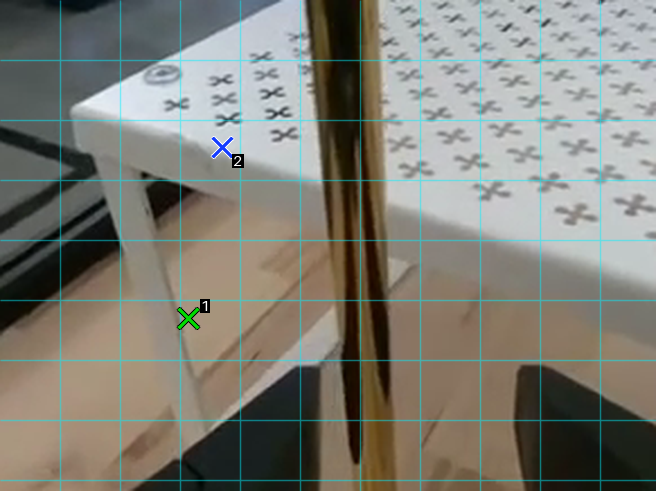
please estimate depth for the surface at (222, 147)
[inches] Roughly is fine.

About 7 inches

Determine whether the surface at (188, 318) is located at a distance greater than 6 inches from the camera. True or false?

True

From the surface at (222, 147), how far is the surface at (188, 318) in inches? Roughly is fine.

About 7 inches

